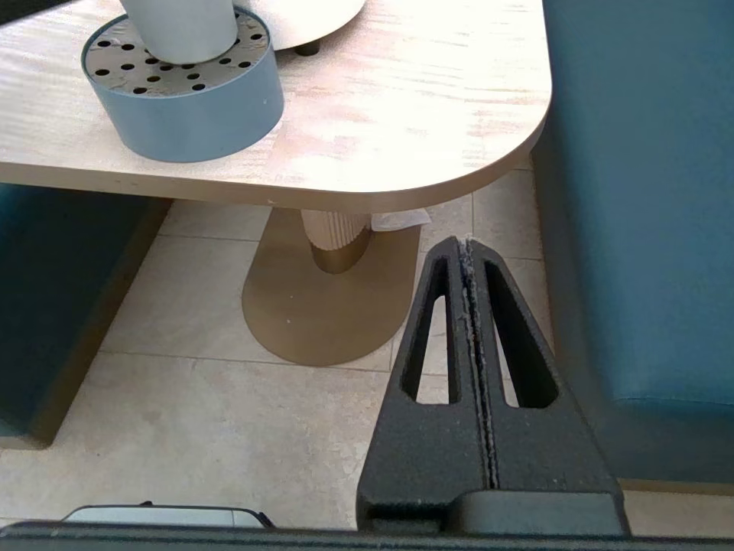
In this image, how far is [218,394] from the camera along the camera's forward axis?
1013 mm

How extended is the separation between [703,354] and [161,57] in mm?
625

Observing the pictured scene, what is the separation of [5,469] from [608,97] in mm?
1298

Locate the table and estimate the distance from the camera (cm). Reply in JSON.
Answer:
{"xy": [400, 100], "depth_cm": 37.4}

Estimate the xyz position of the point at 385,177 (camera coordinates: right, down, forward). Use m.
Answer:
(0.013, -0.064, 0.324)

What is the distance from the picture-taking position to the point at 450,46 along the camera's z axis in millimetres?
417

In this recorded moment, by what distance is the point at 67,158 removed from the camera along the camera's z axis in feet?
1.138

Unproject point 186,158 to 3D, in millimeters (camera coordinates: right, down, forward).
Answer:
(-117, -77, 335)

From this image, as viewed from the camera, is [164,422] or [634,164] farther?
[164,422]

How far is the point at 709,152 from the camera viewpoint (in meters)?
0.748

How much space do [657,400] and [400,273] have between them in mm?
679

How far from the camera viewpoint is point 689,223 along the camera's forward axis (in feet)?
2.179

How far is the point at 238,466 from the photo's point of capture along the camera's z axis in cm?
92.9

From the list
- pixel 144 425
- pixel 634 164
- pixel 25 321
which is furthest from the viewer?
pixel 144 425

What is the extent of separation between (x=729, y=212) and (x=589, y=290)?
0.256 meters

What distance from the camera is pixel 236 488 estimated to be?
0.908 metres

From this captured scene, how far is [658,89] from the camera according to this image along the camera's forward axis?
852 mm

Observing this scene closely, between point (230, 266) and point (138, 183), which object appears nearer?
point (138, 183)
